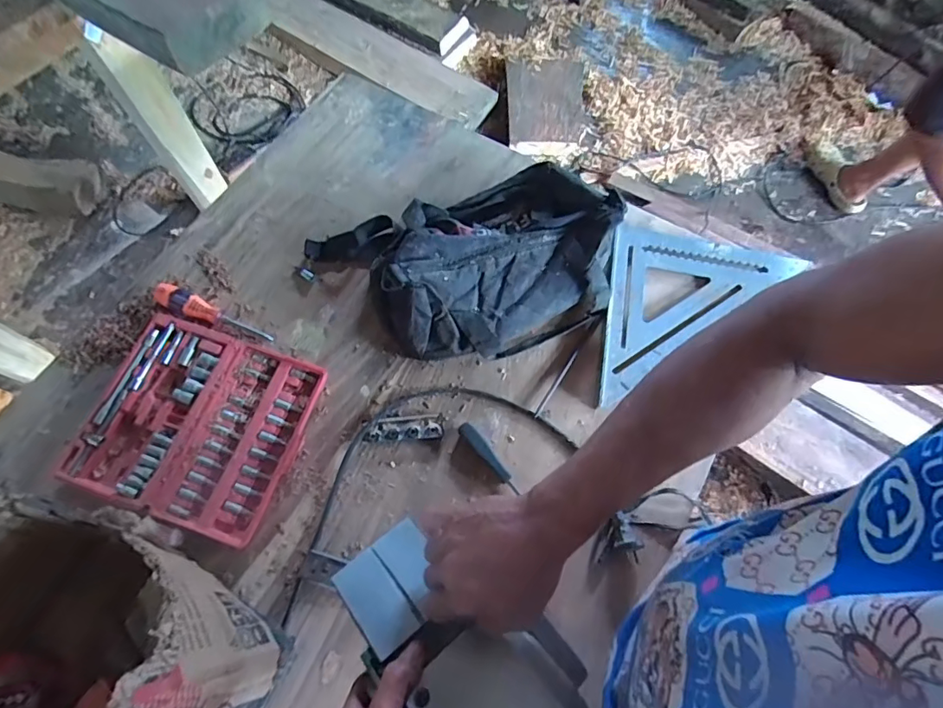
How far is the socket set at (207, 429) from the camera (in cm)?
65.4
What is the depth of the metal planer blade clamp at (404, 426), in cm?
67.2
